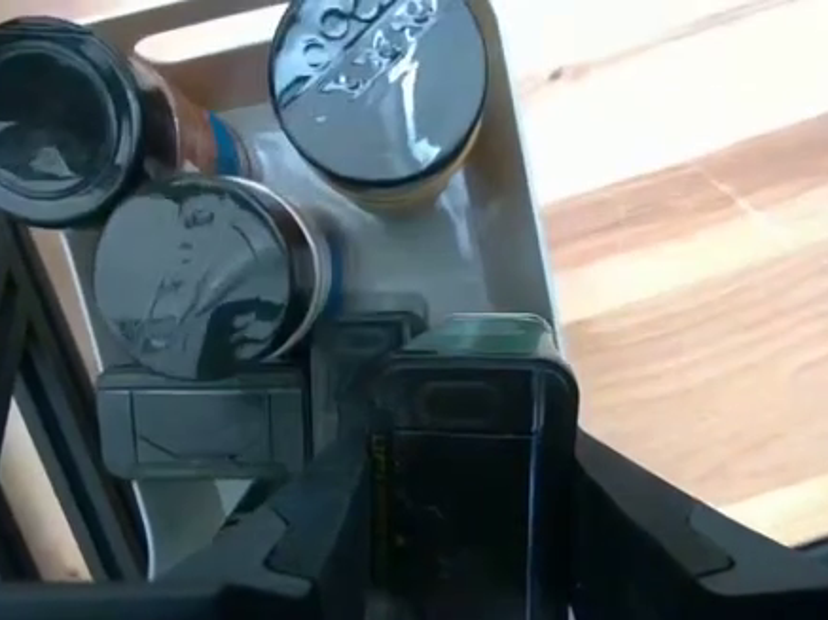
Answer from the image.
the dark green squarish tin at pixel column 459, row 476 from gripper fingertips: 1.8 cm
